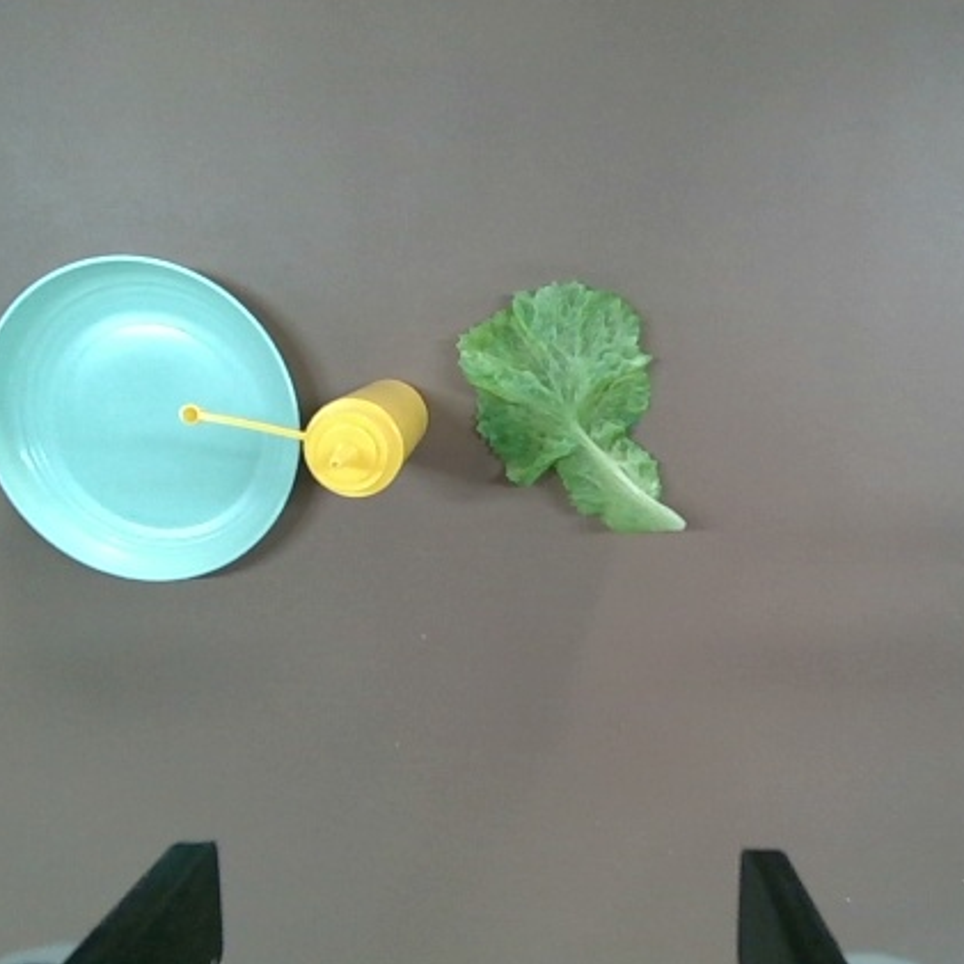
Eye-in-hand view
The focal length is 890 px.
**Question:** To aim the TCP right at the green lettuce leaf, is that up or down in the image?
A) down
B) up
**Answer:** B

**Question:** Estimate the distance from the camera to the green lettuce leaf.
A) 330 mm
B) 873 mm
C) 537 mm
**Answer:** C

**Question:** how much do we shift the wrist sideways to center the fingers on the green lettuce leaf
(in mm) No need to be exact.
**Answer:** 19 mm to the right

